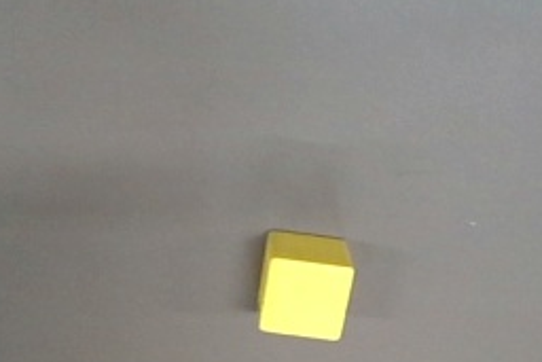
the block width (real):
54 mm
